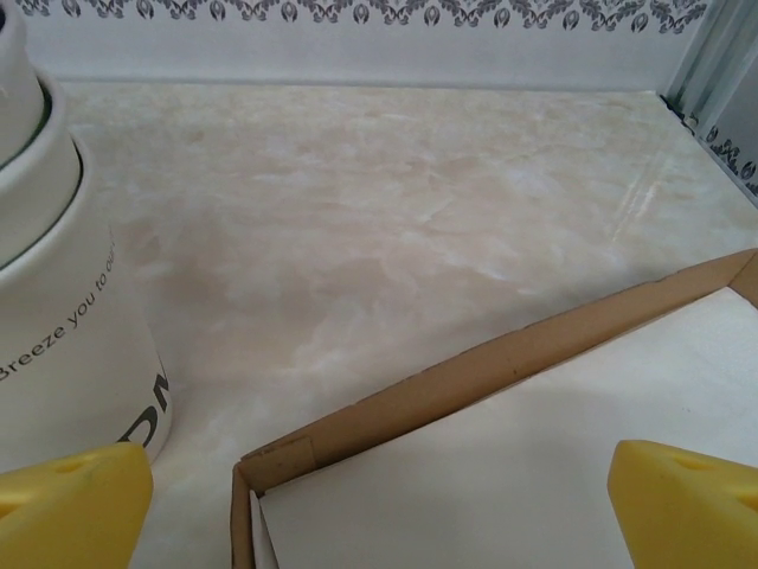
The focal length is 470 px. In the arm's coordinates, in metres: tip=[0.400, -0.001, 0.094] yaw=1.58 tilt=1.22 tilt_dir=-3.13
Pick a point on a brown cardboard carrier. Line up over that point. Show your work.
Brown cardboard carrier: pixel (445, 388)
Going straight down, the gripper lands at: (379, 534)
Error right in the image: about 0.021 m
Error up in the image: about 0.041 m
Image right, in the arm's axes = (cos(yaw), sin(yaw)) = (cos(1.58), sin(1.58)) = (-0.009, 1.000)
Image up, in the arm's axes = (-sin(yaw), cos(yaw)) = (-1.000, -0.009)
Move = error right * image right + error up * image up = 0.021 * (-0.009, 1.000) + 0.041 * (-1.000, -0.009) = (-0.041, 0.021) m
Goal = tip + move = (0.400, -0.001) + (-0.041, 0.021) = (0.359, 0.020) m
Distance to move = sqrt((-0.041)^2 + 0.021^2) = 0.046 m
Lined up before moving (within 0.02 m)? 0.046 >= 0.02, so no
